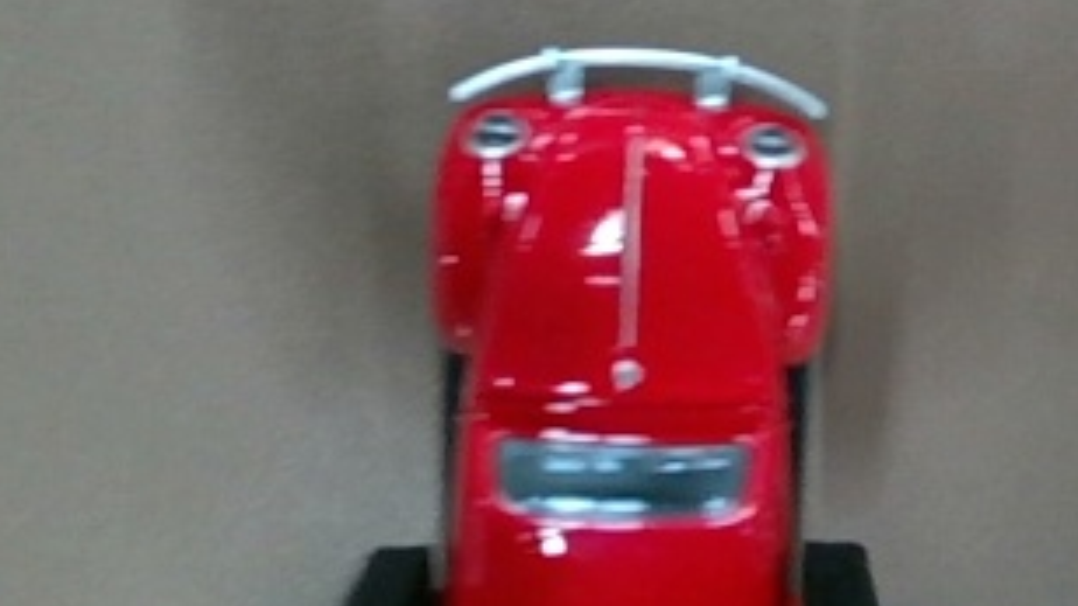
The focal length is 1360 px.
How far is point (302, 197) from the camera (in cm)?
16.7
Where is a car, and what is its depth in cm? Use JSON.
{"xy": [631, 232], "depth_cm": 14.5}
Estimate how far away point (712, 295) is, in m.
0.145
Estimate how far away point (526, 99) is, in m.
0.154
